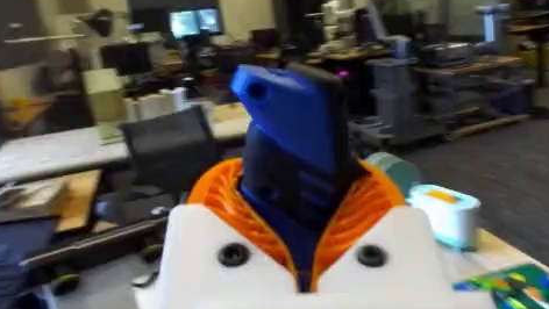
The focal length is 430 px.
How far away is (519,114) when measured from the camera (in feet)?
11.867

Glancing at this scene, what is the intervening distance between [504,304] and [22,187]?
1.577 metres

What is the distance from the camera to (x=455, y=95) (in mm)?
3727

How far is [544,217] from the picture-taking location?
2194 mm

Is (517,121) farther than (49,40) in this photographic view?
No

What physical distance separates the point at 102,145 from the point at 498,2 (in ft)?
12.310

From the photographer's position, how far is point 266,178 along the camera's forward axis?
6.48 inches

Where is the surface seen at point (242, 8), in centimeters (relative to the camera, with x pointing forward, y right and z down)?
(549.6, -41.5, -190.8)

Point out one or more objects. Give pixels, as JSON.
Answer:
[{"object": "blue screwdriver", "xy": [291, 156]}]

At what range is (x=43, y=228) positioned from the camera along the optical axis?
1102 millimetres

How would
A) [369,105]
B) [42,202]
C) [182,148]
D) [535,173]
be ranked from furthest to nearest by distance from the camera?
[369,105] → [535,173] → [182,148] → [42,202]

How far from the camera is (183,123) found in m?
1.910

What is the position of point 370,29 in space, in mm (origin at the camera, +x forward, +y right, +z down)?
(3966, 916, -1195)

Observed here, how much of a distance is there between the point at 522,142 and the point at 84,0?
4751mm

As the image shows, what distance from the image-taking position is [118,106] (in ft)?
7.180

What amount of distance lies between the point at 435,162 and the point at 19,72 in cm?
347.3

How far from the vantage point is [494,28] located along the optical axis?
3699 millimetres

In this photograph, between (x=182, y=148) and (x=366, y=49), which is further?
(x=366, y=49)
